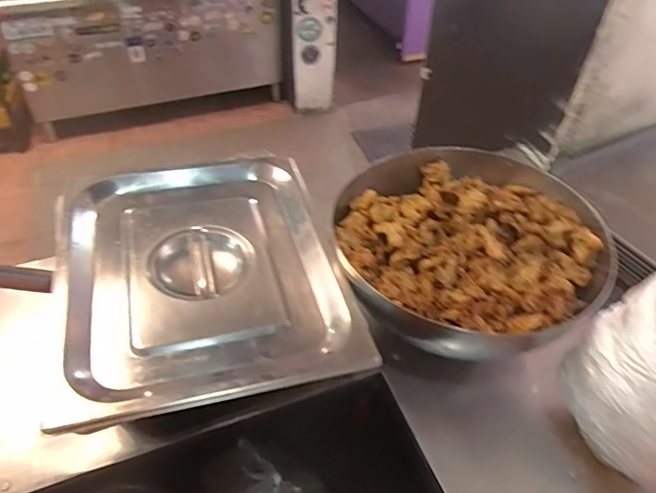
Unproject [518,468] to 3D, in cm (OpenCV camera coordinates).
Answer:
(17.9, 20.7, 48.5)

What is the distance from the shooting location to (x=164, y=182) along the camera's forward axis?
2.038 feet

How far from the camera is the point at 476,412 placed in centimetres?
52.9

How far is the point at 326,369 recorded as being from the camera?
16.96 inches

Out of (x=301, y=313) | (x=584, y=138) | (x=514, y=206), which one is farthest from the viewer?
(x=584, y=138)

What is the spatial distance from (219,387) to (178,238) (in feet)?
0.645

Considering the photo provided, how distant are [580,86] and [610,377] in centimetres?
45.0

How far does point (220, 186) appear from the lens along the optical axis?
63.1 centimetres

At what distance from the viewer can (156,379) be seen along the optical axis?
0.423 meters

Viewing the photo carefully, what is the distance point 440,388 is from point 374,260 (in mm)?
151

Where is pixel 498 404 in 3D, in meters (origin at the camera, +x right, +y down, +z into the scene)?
(0.176, 0.162, 0.534)

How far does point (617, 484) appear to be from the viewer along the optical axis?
482 millimetres

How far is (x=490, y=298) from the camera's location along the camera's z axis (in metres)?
0.507

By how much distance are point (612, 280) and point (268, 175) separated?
1.251 feet

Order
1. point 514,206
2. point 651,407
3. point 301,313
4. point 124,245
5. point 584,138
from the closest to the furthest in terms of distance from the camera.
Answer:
point 651,407 → point 301,313 → point 124,245 → point 514,206 → point 584,138

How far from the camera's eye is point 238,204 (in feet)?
1.970

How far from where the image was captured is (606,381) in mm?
431

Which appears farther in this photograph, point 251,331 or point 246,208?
point 246,208

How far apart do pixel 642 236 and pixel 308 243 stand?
443mm

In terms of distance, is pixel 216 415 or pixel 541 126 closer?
pixel 216 415

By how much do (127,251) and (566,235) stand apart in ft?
1.500

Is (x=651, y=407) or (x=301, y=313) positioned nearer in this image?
(x=651, y=407)

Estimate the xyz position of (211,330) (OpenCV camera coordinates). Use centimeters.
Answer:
(-10.4, 7.5, 46.4)
